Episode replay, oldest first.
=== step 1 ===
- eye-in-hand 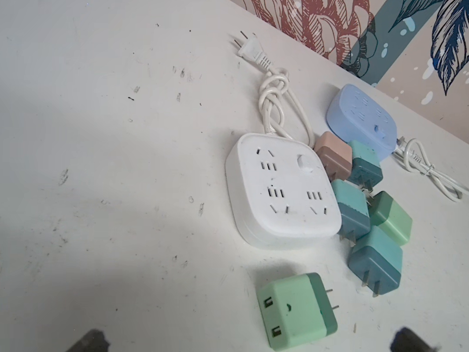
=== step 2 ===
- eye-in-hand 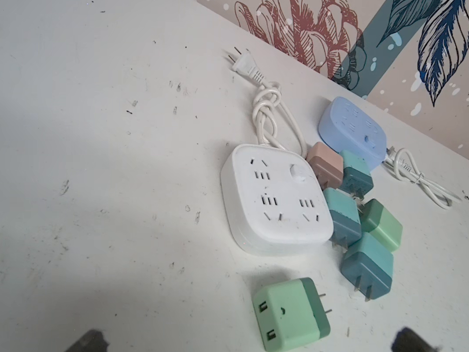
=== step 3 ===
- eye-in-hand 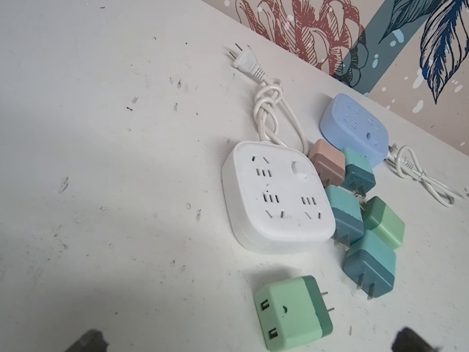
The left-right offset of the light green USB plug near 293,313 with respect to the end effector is 0.034 metres right.
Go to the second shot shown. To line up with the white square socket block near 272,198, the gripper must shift right.
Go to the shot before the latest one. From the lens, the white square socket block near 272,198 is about 0.258 metres away.
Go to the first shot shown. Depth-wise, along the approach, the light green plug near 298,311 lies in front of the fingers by 0.080 metres.
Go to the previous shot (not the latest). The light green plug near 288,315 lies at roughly 0.207 metres from the camera.
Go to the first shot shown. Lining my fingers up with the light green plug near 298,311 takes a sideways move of 0.036 metres right.
